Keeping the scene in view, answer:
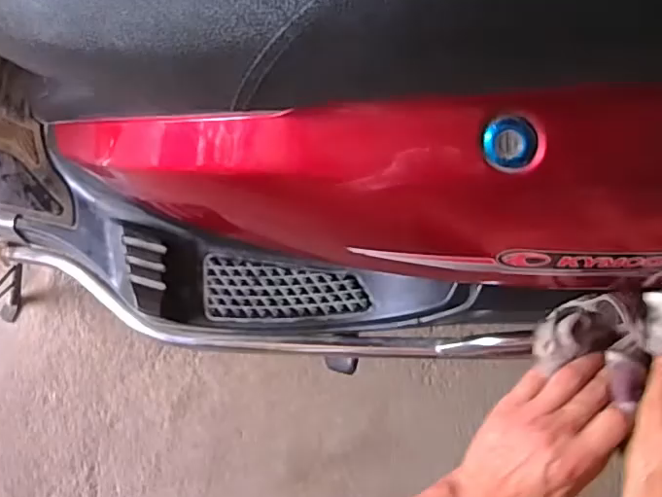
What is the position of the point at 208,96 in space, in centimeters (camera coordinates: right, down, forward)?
(-5.9, -7.5, 28.5)

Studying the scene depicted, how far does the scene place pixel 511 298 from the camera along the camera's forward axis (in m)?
0.454

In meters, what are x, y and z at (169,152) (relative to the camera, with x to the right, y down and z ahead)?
(-0.132, -0.080, 0.476)

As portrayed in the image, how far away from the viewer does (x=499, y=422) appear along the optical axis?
394 millimetres

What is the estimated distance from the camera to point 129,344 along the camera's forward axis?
81.0 cm

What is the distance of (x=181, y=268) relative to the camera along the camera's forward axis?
1.677 feet

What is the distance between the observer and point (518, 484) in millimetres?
360

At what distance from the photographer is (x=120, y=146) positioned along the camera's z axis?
18.86 inches

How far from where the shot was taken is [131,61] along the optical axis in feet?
0.902

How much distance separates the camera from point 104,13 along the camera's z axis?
260 millimetres

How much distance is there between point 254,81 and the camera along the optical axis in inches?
10.30
